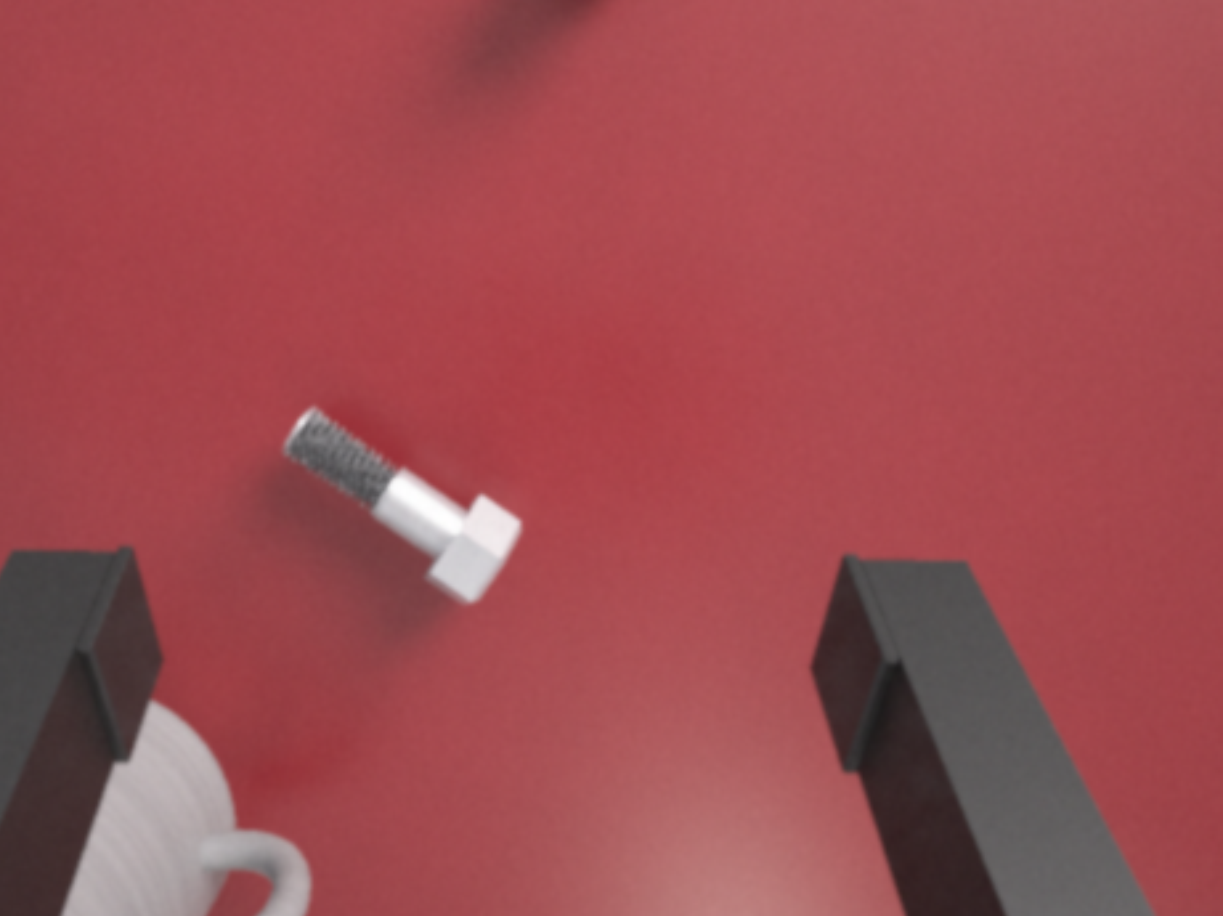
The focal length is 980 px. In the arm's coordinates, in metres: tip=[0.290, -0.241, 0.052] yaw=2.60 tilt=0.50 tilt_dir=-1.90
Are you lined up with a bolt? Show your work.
Bolt: at (409, 508)
Going straight down, the gripper lands at: (545, 408)
Offset right in the picture ~ -0.035 m
Offset up in the picture ~ -0.025 m
Picture right, in the arm's axes = (cos(yaw), sin(yaw)) = (cos(2.60), sin(2.60)) = (-0.857, 0.516)
Picture up, in the arm's axes = (-sin(yaw), cos(yaw)) = (-0.516, -0.857)
Move = offset right * picture right + offset up * picture up = -0.035 * (-0.857, 0.516) + (-0.025) * (-0.516, -0.857) = (0.043, 0.003) m
Target = tip + move = (0.290, -0.241) + (0.043, 0.003) = (0.333, -0.238) m
Length of the move = sqrt(0.043**2 + 0.003**2) = 0.043 m
Lined up (within 0.02 m)? 0.043 >= 0.02, so no
